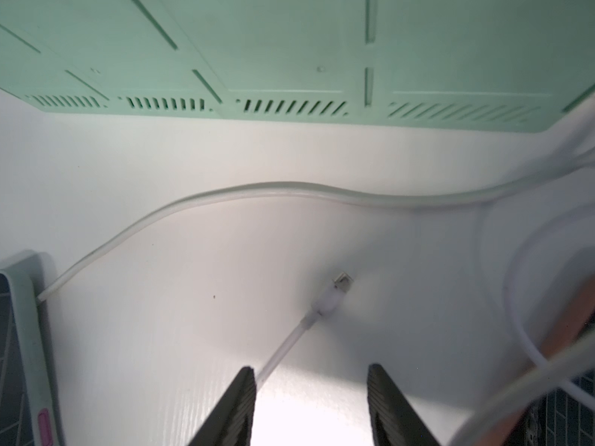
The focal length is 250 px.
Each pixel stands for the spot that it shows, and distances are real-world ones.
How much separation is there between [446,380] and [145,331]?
6.46 inches

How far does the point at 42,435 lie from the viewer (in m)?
0.14

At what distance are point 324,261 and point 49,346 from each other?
18.9 cm

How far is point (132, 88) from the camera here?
0.464ft

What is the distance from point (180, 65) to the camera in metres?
0.11

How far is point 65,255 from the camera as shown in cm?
17.7

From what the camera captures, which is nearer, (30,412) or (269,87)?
(269,87)

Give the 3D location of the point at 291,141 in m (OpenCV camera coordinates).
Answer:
(-0.003, -0.044, 0.149)

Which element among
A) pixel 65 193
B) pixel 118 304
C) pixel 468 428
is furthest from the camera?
pixel 65 193

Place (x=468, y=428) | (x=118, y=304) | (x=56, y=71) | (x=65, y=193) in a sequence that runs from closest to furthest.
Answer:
1. (x=468, y=428)
2. (x=56, y=71)
3. (x=118, y=304)
4. (x=65, y=193)

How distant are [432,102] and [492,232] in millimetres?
63

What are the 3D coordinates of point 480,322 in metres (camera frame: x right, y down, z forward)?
(0.083, 0.042, 0.111)

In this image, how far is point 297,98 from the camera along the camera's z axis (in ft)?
0.41

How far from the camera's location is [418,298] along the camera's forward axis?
0.12 m

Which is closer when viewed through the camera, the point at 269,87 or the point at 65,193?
the point at 269,87

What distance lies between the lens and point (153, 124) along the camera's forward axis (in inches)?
6.97

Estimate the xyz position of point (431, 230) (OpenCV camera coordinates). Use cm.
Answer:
(6.6, 0.4, 12.2)

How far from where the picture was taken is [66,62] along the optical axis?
0.13 m

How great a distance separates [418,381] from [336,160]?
0.359ft

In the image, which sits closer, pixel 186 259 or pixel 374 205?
pixel 374 205

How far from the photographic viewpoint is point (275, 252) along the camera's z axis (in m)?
0.14

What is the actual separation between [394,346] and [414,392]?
0.065 feet

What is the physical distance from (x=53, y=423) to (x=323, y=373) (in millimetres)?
166
